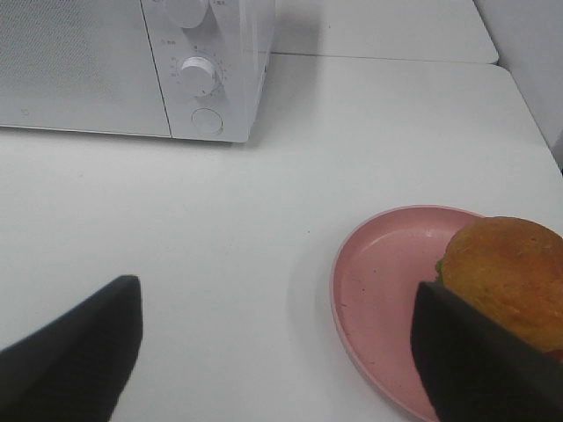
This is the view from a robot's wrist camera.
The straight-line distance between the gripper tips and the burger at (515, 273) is 0.234 m.
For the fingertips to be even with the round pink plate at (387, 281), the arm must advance 0.243 m.
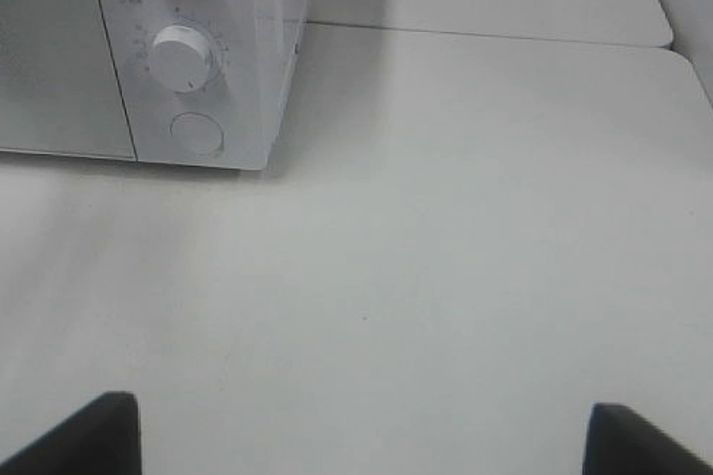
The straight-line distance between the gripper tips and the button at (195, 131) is 0.412 m.
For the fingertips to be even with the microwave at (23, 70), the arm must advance 0.385 m.
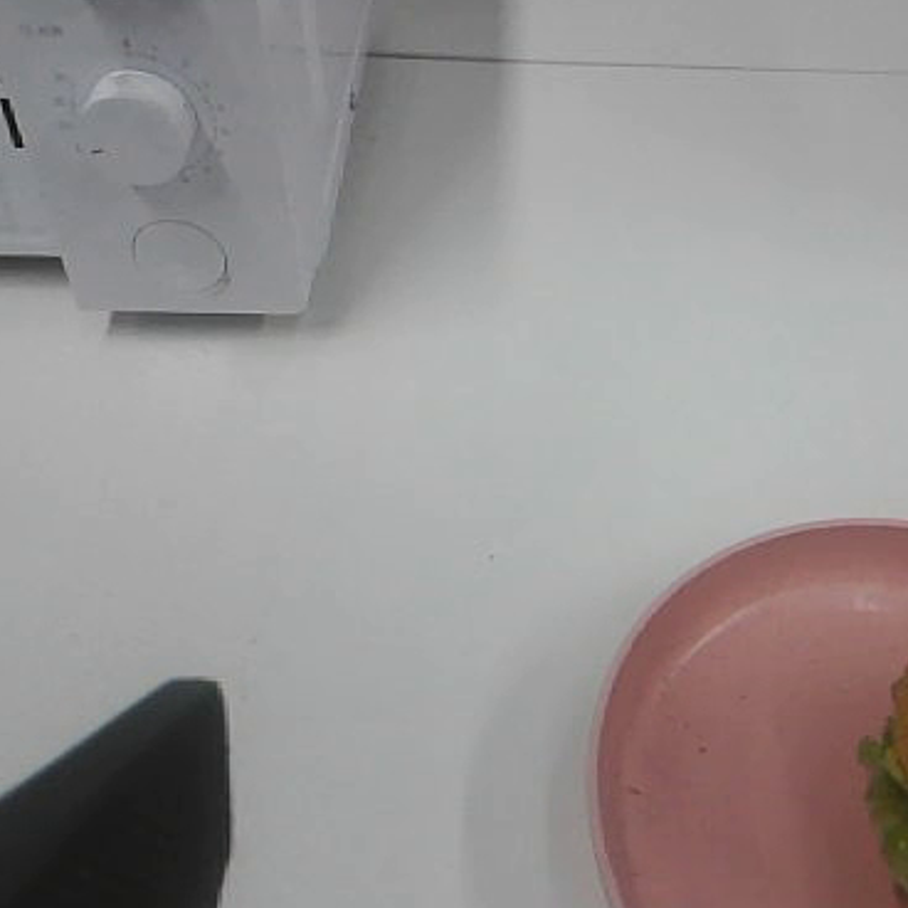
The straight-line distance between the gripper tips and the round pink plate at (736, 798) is 0.257 m.
